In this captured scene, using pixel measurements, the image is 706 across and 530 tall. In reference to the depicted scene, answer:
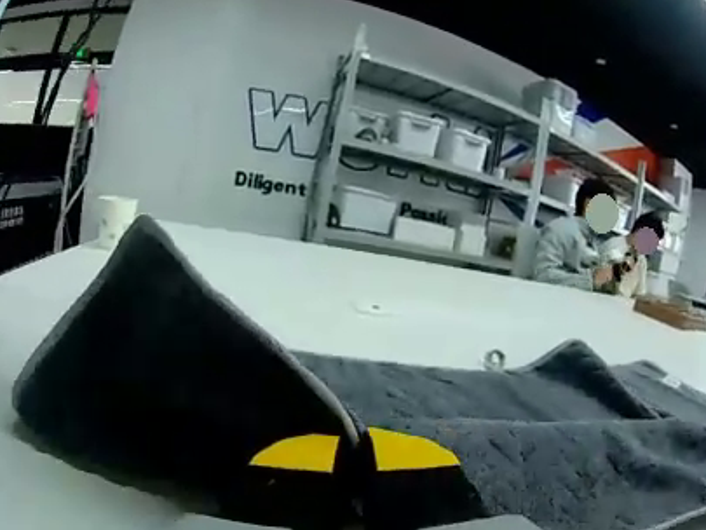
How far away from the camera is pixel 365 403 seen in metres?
0.237

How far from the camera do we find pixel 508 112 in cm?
233.5

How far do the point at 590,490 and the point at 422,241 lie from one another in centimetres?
241.5

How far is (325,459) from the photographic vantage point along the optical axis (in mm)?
89

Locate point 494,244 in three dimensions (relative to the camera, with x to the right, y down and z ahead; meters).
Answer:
(1.184, -0.169, 2.945)

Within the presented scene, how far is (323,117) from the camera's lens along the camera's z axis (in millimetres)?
2553

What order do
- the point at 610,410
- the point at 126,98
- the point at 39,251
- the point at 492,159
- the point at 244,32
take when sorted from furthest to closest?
the point at 492,159
the point at 244,32
the point at 126,98
the point at 39,251
the point at 610,410

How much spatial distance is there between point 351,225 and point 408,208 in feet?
2.194

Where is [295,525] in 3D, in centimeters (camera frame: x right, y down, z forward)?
(-1.2, 5.4, 6.2)

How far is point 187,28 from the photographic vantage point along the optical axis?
2.050 metres

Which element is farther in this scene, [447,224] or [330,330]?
[447,224]

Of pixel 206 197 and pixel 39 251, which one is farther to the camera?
pixel 206 197

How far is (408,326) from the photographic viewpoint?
0.451 metres

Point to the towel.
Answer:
[481,434]

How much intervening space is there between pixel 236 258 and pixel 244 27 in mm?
2418

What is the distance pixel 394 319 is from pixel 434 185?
258.0 cm

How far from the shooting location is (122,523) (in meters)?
0.100

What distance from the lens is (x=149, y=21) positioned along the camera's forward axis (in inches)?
75.42
